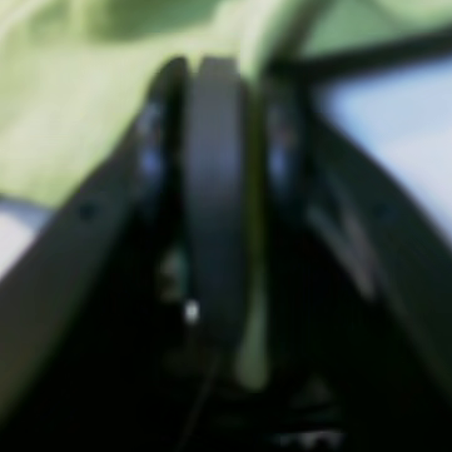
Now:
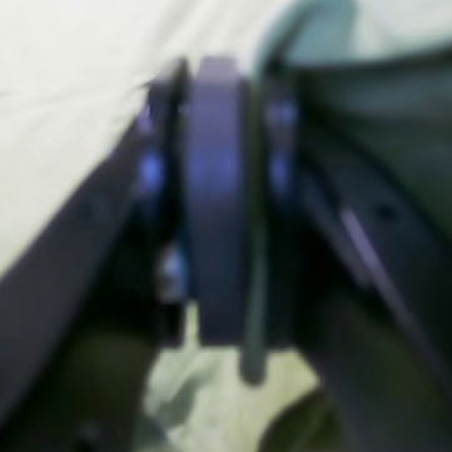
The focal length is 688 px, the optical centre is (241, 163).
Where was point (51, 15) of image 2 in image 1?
out of view
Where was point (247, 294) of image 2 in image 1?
on the gripper
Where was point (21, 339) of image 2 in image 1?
on the gripper
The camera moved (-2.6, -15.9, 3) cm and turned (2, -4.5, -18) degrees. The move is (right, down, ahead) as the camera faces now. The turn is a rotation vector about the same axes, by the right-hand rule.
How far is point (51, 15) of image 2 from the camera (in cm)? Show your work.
Match in image 1: out of view, so can't triangulate
Depth ≈ 36.9 cm
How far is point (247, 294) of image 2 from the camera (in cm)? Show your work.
Match in image 1: it moves with the camera, so can't triangulate
Depth ≈ 9.3 cm
